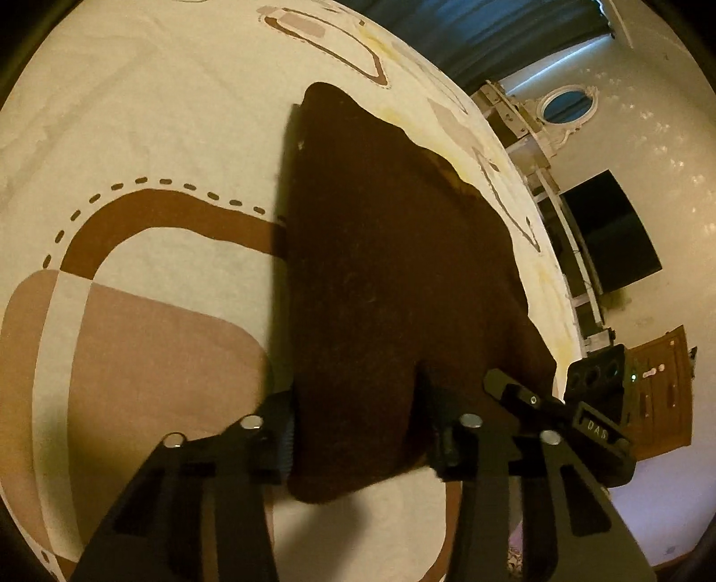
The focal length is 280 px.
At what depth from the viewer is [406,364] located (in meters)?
0.116

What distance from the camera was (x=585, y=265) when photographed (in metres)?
1.279

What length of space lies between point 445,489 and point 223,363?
14.8 cm

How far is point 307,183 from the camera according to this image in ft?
0.434

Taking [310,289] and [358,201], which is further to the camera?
[358,201]

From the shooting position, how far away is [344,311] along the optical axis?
112 millimetres

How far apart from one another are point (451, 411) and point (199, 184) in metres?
0.146

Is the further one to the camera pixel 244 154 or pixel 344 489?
pixel 244 154

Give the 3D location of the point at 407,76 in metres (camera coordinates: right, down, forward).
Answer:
(0.107, -0.503, 0.458)

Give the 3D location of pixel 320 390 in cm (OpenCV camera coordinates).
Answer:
(-1.5, 3.3, 9.6)

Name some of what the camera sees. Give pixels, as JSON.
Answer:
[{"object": "wide bed", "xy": [134, 111]}, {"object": "patterned cream bed cover", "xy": [147, 134]}, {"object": "wall television", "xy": [612, 233]}, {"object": "oval mirror", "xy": [569, 105]}]

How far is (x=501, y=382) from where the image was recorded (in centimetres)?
16.3

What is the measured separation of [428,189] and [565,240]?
5.975 ft

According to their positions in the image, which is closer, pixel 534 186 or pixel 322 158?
pixel 322 158

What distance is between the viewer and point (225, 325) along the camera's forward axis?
0.098 metres

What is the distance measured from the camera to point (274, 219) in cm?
12.9

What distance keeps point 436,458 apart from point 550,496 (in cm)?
3.7

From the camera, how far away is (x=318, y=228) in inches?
4.87
